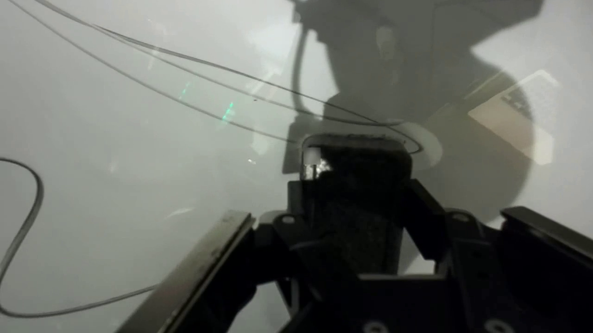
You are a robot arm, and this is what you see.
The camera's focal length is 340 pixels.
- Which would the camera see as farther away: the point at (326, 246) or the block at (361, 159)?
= block at (361, 159)
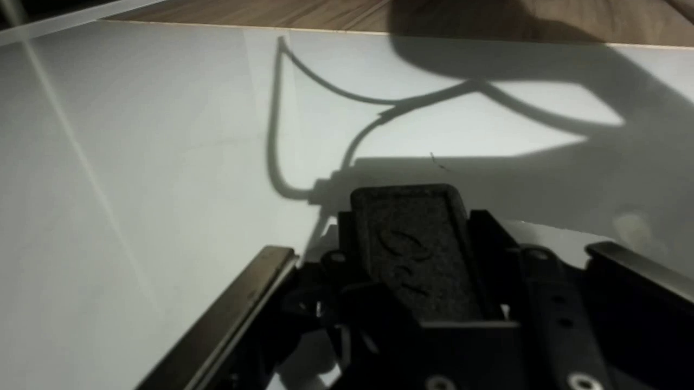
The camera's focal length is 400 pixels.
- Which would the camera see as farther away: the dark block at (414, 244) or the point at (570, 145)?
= point at (570, 145)
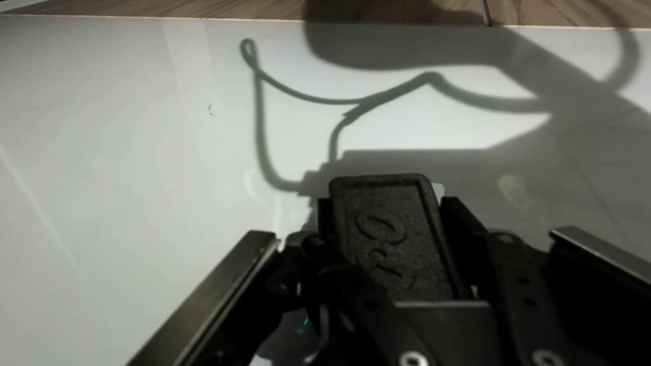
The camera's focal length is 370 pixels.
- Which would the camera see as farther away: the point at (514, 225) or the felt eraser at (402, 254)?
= point at (514, 225)
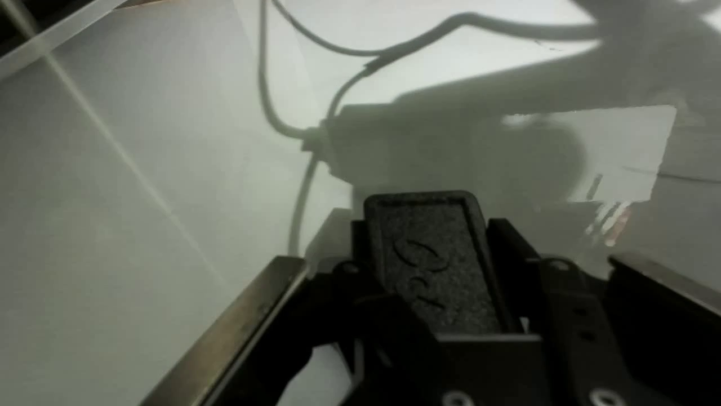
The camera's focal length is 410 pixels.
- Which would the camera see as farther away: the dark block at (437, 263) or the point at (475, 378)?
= dark block at (437, 263)
